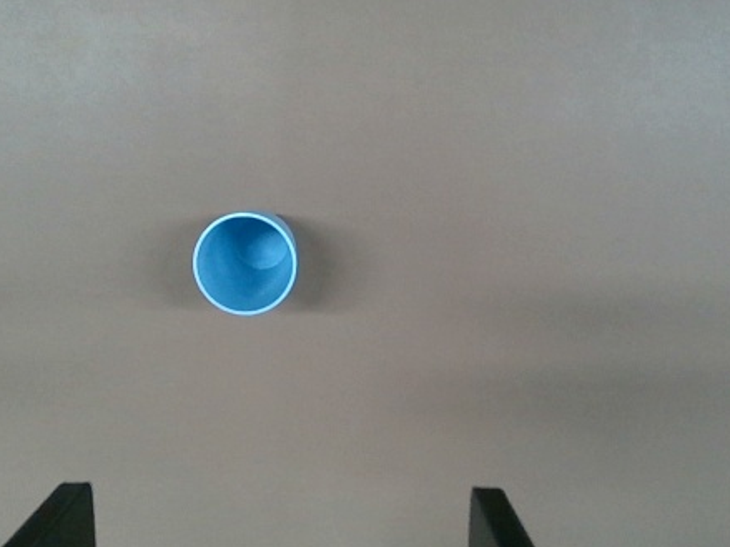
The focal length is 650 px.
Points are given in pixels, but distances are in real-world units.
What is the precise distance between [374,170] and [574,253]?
197mm

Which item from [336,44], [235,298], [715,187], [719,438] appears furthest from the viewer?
[719,438]

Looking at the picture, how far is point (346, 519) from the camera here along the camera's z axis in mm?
644

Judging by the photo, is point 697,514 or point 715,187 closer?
point 715,187

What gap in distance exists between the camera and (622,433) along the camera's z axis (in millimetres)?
634

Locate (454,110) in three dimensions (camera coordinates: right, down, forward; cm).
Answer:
(7.8, -14.3, 56.6)

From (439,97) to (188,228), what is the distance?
253 mm

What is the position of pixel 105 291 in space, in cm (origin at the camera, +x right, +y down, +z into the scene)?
(-24.2, 1.7, 58.8)

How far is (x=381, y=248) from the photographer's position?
0.59m

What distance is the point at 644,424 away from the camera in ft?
2.08

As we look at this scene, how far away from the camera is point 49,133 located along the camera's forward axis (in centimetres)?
55.6

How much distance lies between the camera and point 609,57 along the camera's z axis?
56.1 centimetres

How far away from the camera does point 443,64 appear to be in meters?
0.56

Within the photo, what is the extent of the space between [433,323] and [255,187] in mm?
206

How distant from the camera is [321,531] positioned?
646mm

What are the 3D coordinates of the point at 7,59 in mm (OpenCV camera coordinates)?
(-313, -188, 541)

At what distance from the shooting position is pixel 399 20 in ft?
1.80

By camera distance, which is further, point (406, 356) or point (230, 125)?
point (406, 356)

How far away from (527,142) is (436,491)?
13.59 inches

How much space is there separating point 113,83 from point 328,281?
0.848 feet

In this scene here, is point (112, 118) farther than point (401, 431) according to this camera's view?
No

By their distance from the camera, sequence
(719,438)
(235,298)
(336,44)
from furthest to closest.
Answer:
(719,438), (336,44), (235,298)

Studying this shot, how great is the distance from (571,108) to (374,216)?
195 millimetres
